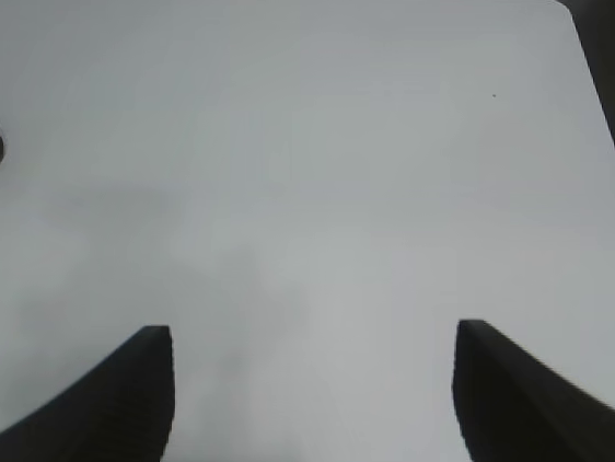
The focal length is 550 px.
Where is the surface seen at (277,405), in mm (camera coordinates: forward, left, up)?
(340, 19, -107)

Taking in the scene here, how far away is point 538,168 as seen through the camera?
0.461m

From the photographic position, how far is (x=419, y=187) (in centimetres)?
44.4

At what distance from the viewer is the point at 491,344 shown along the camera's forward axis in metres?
0.104

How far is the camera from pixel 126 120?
1.551 ft

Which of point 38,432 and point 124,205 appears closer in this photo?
point 38,432

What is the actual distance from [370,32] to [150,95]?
23.3cm

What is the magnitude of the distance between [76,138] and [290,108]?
0.606ft

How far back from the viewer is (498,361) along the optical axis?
0.319 ft

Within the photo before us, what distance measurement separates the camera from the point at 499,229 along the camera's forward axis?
0.423 metres

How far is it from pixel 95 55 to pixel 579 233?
0.453 meters

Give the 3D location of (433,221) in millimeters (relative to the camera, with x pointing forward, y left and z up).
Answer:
(425, -98, 7)

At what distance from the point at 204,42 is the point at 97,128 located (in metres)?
0.146

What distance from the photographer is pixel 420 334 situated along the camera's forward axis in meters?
0.371

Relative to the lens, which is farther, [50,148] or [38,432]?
[50,148]

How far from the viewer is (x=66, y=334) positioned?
1.182ft

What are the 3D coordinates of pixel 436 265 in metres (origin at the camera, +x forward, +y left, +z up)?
(0.402, -0.094, -0.025)

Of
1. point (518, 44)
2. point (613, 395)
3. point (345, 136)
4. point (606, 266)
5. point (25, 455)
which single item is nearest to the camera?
point (25, 455)

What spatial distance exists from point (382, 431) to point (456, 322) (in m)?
0.092

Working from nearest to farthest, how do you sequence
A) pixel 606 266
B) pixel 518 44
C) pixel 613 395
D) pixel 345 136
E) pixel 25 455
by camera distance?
1. pixel 25 455
2. pixel 613 395
3. pixel 606 266
4. pixel 345 136
5. pixel 518 44

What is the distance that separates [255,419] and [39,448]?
0.276 meters

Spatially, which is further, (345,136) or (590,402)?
(345,136)

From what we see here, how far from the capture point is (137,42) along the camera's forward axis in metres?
0.534
